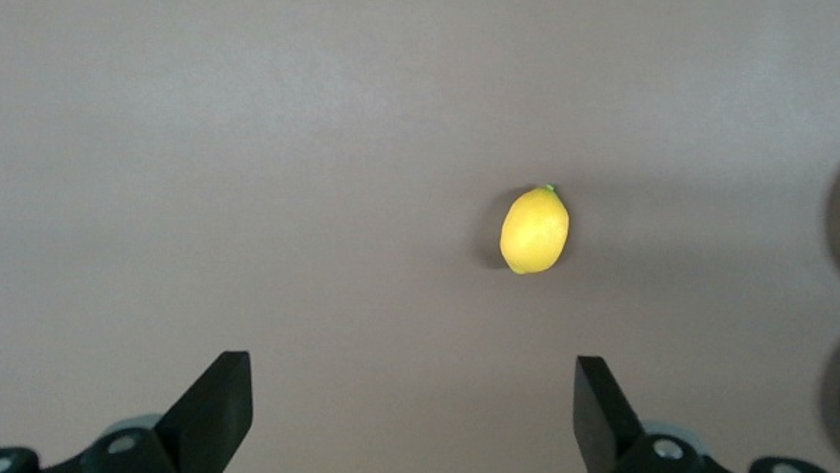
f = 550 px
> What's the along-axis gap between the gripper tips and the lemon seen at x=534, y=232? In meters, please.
0.367
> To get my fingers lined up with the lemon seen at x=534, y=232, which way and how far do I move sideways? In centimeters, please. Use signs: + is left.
-9.2
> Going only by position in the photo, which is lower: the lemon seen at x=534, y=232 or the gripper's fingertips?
the gripper's fingertips
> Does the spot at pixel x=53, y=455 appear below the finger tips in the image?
yes
